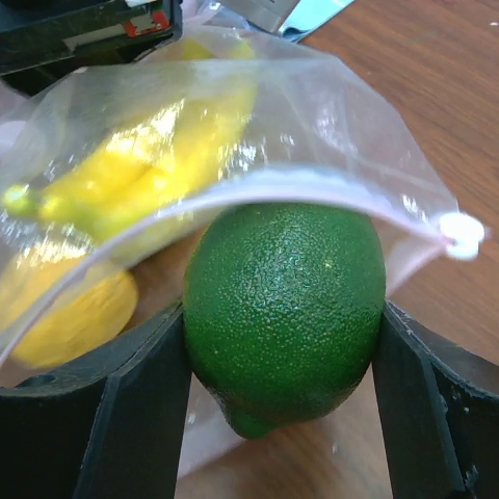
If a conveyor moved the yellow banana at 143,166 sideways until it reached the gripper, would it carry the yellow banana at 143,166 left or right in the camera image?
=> Right.
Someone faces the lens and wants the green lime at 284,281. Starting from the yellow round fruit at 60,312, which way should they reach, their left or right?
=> Left.
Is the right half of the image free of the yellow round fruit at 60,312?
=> Yes.
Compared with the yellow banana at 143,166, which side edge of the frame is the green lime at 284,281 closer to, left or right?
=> Right.
